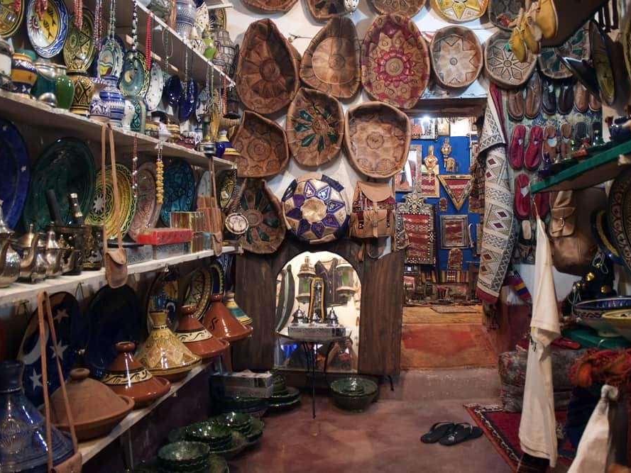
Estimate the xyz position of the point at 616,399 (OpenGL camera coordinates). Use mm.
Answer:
(808, -438, -1411)

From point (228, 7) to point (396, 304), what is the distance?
2394 mm

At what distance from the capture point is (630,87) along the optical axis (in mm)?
1942

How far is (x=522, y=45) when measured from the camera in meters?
2.15

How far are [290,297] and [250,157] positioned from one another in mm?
1077

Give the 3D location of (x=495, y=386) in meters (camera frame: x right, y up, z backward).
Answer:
(1.37, -1.15, -4.03)

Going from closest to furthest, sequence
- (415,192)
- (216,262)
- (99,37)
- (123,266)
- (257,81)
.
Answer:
(123,266), (99,37), (216,262), (257,81), (415,192)

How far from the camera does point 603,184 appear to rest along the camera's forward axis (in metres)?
2.13

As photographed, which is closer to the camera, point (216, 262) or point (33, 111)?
point (33, 111)

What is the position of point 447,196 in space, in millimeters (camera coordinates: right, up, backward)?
(1850, 567, -7425)

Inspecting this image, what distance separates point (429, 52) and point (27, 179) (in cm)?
300

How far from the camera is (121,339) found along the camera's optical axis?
245 cm

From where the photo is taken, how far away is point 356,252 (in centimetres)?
387

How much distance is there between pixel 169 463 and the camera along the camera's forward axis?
2.38 metres

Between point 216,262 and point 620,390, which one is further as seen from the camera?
point 216,262

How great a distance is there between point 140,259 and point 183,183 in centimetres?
99

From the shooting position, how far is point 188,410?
3.17 m

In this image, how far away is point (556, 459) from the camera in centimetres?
206

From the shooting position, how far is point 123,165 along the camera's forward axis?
242 centimetres

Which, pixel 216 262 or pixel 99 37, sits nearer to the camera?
pixel 99 37

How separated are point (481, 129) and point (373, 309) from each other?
5.57 feet

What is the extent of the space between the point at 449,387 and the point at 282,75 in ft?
8.73

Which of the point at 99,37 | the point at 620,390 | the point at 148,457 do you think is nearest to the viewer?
the point at 620,390
